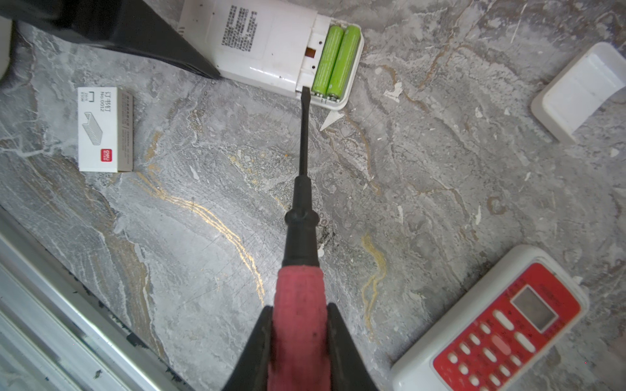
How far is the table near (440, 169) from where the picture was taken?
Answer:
158 mm
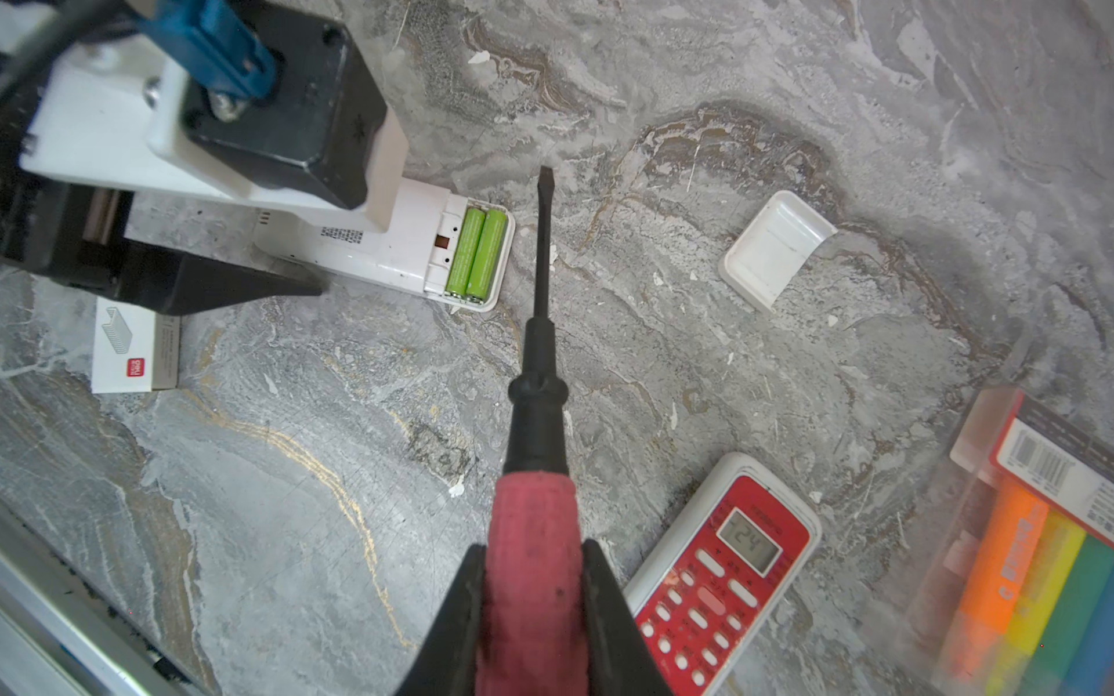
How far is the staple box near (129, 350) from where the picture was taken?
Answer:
193 mm
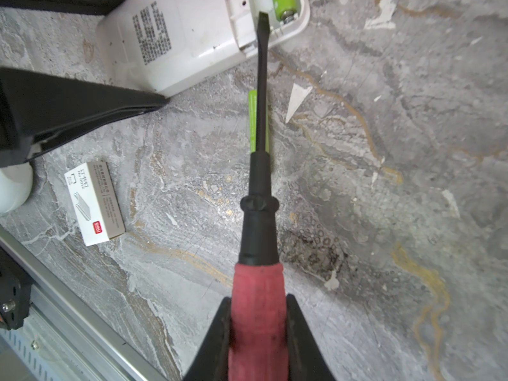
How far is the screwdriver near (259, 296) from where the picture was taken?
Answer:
75 mm
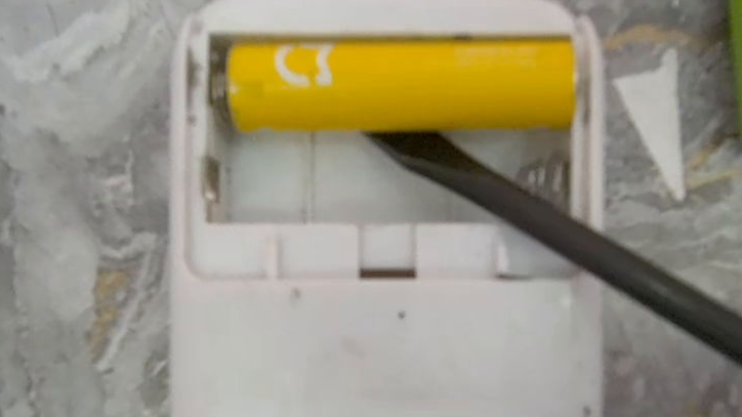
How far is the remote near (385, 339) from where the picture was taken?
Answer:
81 mm
